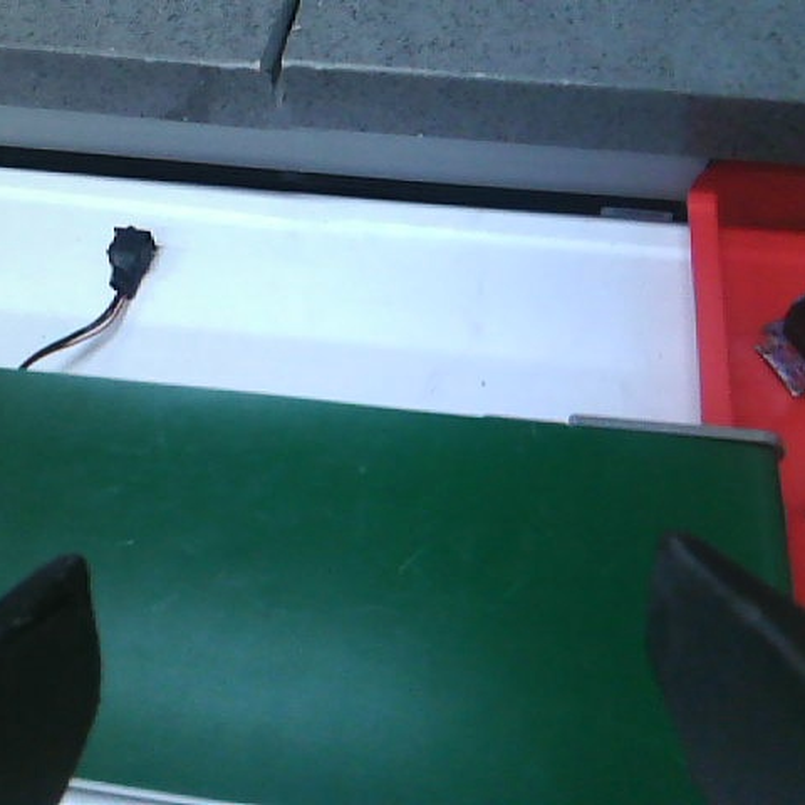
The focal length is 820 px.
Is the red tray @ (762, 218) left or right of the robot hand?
right
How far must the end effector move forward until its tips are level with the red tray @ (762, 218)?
0.347 meters
